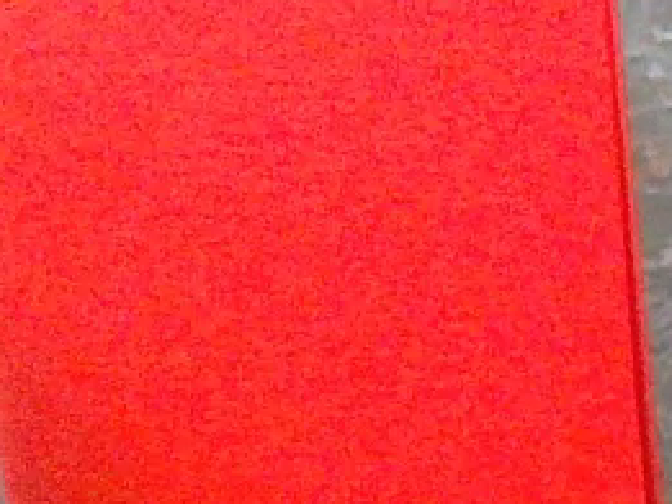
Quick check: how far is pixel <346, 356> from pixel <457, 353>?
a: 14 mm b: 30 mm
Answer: a
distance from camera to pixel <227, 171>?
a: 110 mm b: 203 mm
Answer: a
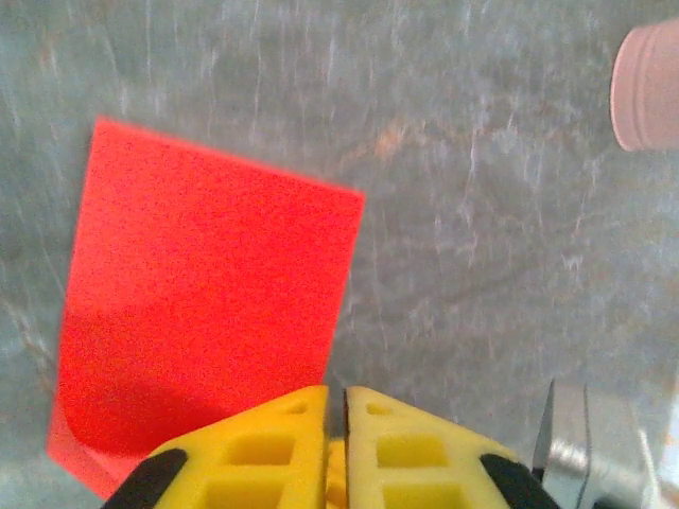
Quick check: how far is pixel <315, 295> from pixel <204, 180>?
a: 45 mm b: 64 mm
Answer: b
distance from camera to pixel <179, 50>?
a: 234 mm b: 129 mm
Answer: b
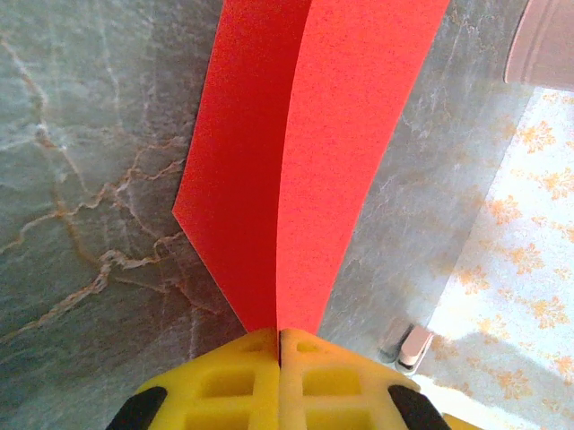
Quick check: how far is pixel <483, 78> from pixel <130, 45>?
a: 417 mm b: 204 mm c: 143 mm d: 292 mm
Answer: d
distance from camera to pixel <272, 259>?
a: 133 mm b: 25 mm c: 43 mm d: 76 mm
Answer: d
